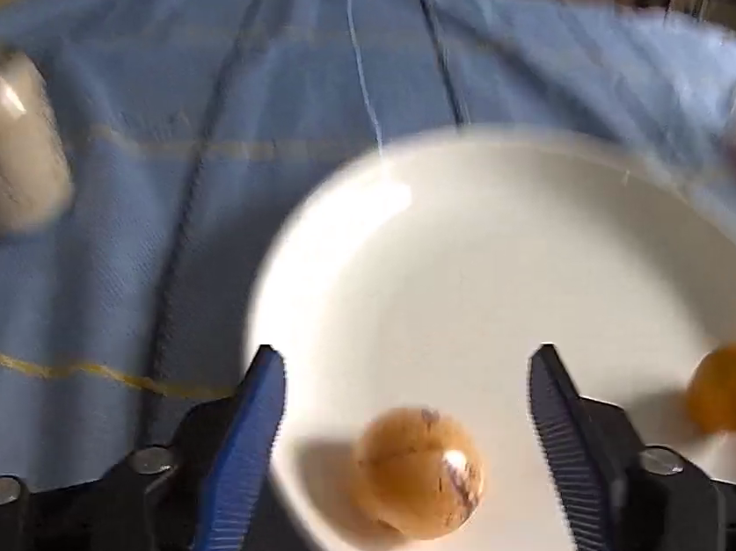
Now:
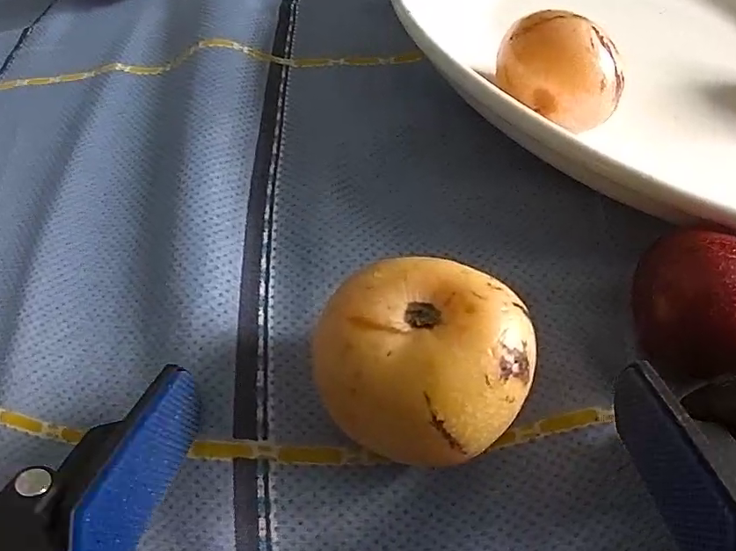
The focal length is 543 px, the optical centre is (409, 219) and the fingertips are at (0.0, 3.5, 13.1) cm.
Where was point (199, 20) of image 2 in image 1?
[72, 318]
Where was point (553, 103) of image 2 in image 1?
[397, 532]
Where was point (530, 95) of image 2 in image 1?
[376, 521]
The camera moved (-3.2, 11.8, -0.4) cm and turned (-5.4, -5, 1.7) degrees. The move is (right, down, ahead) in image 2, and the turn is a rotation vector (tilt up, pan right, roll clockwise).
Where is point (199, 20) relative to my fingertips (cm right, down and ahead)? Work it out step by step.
Match in image 1: (72, 318)
Lens distortion: too large to triangulate
Estimated depth ≈ 23.1 cm
Right of the camera ≈ -10.0 cm
Down from the camera ≈ -9.4 cm
From the fingertips = (right, down, depth) − fingertips = (-10.0, -9.4, 23.1) − (0.0, 3.5, 13.1) = (-10.0, -12.9, 10.0) cm
If I closed now, would that point be between the fingertips? no
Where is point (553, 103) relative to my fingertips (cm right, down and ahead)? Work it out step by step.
Match in image 1: (397, 532)
Lens distortion: too large to triangulate
Estimated depth ≈ 16.1 cm
Right of the camera ≈ 4.4 cm
Down from the camera ≈ -3.6 cm
From the fingertips = (right, down, depth) − fingertips = (4.4, -3.6, 16.1) − (0.0, 3.5, 13.1) = (4.4, -7.1, 3.0) cm
If I closed now, would that point be between the fingertips? no
